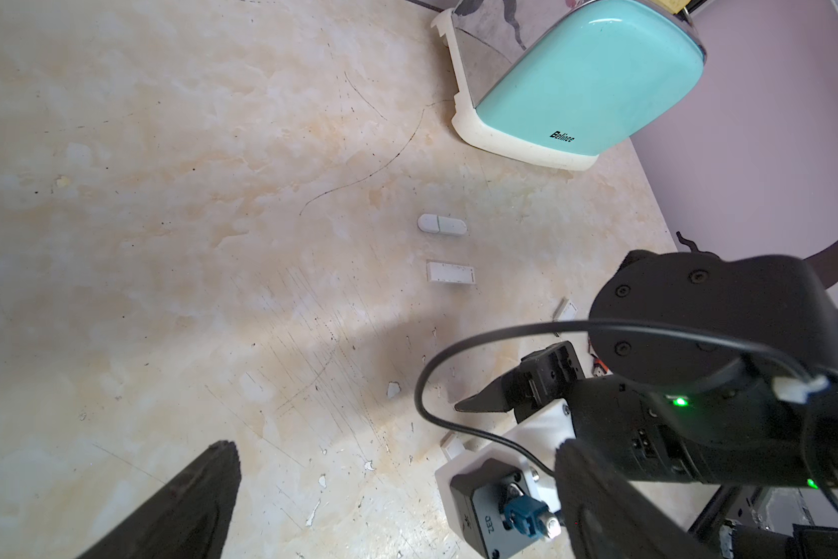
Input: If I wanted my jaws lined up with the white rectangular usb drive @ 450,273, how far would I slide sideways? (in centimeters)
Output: 5.8 centimeters right.
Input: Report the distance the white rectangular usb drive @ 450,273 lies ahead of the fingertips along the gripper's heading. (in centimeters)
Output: Roughly 24.0 centimeters.
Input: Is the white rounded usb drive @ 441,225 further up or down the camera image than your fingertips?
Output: Up.
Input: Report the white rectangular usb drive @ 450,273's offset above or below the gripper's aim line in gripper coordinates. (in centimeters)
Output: 6.8 centimeters down.
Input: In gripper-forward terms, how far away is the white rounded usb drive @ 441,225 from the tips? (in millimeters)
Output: Roughly 271 millimeters.
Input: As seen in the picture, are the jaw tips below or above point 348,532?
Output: Above.
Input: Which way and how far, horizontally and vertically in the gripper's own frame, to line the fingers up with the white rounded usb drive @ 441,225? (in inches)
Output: 2.0 inches right and 1.2 inches down.
